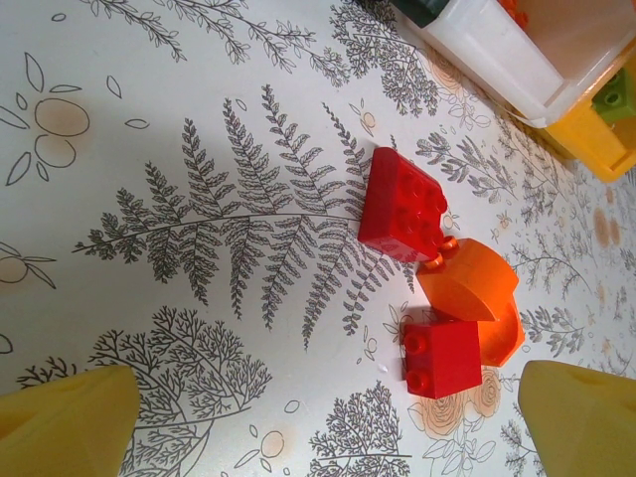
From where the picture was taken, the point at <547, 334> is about 27.3 cm away.
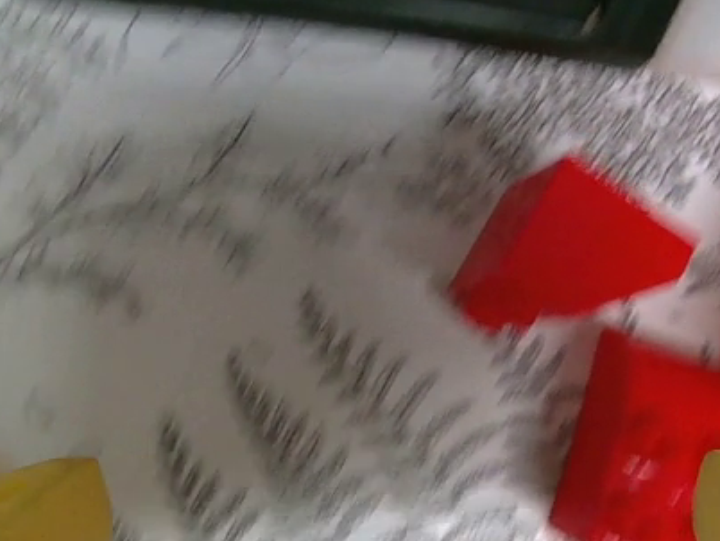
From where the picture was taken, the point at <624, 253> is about 12.9 cm away.
